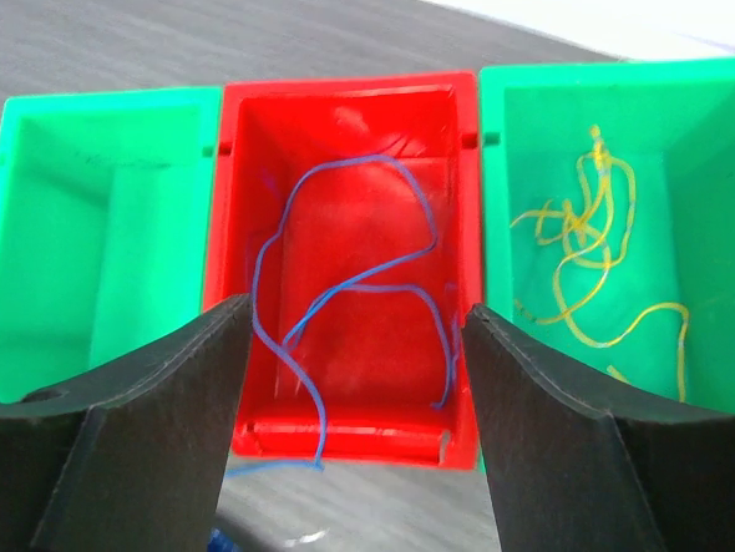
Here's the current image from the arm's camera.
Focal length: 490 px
how far till the fingertips are even with the green bin at (711, 178)
1) 4.3 cm
2) 9.0 cm
-> 2)
Is the green bin at (711, 178) on the left or right of the gripper as seen in the photo?
1) right
2) left
-> 1)
How far do the fingertips need to slide left or right to match up with the red bin at (344, 425)?
-> 0.6 cm left
